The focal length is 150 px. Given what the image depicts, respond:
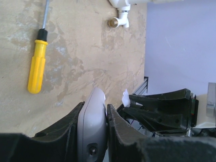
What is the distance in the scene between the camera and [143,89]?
78.6cm

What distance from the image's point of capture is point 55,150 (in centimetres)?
5.1

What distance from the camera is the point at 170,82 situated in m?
0.766

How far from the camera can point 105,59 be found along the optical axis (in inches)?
16.19

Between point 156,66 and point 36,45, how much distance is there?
0.672m

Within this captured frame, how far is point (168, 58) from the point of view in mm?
732

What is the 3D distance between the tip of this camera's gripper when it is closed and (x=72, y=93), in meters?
0.174

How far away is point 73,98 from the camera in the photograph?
315 millimetres

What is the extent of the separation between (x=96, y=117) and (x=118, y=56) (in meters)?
0.392

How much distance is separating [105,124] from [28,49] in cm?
17.8

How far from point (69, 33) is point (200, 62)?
630 mm

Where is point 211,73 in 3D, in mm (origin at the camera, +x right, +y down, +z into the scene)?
(467, -36, 658)

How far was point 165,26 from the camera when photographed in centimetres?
69.3

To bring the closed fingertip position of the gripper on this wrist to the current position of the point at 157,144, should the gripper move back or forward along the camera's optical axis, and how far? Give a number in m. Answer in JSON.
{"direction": "back", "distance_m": 0.116}

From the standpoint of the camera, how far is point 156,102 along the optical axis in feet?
0.957

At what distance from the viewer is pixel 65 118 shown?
10.0cm

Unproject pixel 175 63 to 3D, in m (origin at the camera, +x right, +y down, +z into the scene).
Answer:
(0.334, -0.088, 0.723)

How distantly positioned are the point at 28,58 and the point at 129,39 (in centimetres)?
39.6

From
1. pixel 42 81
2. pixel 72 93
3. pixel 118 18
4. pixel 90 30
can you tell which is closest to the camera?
pixel 42 81

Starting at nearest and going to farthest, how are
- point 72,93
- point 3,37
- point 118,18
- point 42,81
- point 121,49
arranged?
1. point 3,37
2. point 42,81
3. point 72,93
4. point 118,18
5. point 121,49

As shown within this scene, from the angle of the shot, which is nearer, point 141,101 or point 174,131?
point 174,131

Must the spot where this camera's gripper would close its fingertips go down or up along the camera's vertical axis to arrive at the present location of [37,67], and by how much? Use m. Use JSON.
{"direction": "up", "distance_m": 0.046}

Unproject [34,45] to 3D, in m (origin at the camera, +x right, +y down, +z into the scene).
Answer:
(-0.114, -0.055, 0.220)

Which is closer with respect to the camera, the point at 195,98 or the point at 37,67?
the point at 37,67

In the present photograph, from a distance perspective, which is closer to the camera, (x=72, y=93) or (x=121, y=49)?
(x=72, y=93)

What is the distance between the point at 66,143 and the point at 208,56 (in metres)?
0.751

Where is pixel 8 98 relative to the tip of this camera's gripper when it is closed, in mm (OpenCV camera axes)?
(-127, -2, 49)
